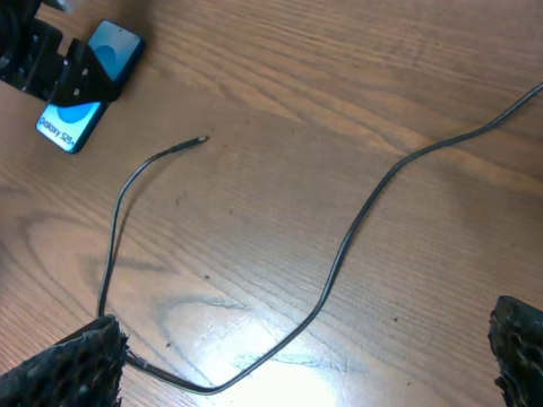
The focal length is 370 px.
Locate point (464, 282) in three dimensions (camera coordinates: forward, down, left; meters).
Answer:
(0.280, 0.062, -0.153)

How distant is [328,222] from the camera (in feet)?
1.062

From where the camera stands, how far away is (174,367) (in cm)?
34.6

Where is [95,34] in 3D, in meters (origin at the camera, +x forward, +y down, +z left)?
(0.435, -0.196, 0.203)

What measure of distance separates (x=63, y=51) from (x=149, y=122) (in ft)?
0.565

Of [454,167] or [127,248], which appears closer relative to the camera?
[454,167]

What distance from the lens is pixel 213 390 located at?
1.079 ft

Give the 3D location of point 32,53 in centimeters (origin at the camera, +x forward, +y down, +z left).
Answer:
(34.0, -13.5, 21.4)

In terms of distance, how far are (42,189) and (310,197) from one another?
0.317 m

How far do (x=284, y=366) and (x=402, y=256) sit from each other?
0.451ft

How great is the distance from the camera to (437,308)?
0.283 metres

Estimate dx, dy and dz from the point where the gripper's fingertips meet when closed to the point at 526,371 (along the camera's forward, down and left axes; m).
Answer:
(-0.016, 0.004, -0.052)

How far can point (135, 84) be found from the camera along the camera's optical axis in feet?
1.386

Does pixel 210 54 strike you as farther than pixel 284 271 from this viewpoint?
Yes

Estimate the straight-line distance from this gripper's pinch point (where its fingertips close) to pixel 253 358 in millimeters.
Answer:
251

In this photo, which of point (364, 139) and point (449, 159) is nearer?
point (449, 159)

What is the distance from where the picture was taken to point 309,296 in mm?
318

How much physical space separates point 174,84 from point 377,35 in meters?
0.217

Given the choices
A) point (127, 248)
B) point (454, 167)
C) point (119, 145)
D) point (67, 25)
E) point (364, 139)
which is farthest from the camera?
point (67, 25)

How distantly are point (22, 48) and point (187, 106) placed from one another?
0.489ft

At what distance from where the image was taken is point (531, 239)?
271 millimetres

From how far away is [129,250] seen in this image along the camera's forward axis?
1.261 feet

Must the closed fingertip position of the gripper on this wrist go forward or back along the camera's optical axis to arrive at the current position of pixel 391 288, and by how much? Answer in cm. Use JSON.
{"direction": "forward", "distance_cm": 20.2}

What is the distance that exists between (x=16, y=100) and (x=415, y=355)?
1.767 ft

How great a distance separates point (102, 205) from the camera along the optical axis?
0.406m

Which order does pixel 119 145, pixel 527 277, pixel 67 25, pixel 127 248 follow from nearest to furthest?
pixel 527 277
pixel 127 248
pixel 119 145
pixel 67 25

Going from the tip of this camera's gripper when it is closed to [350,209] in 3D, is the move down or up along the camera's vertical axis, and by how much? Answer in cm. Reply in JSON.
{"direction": "up", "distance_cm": 2.9}
